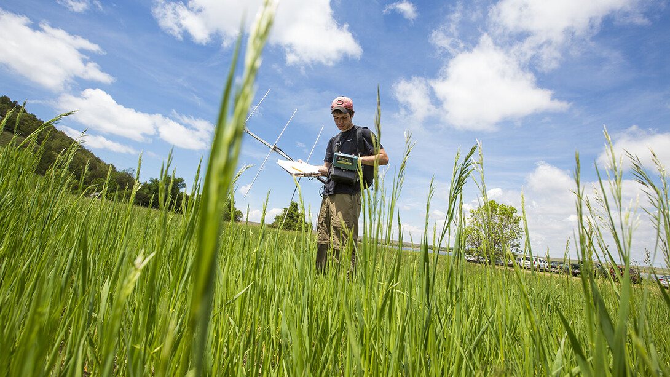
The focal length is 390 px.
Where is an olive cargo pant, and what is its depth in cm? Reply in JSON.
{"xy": [337, 227], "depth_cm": 294.1}
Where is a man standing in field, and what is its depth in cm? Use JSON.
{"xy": [342, 192], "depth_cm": 292.7}
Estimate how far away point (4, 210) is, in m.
1.43
